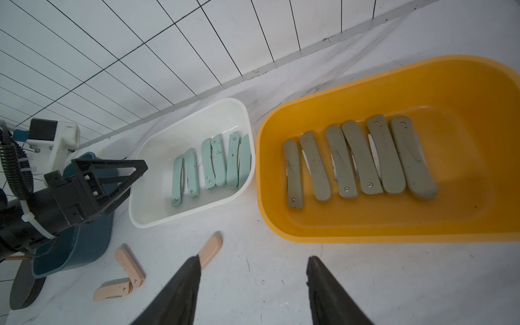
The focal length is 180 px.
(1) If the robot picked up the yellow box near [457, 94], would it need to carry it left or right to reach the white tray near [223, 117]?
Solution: left
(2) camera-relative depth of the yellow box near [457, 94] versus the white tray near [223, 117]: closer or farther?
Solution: closer
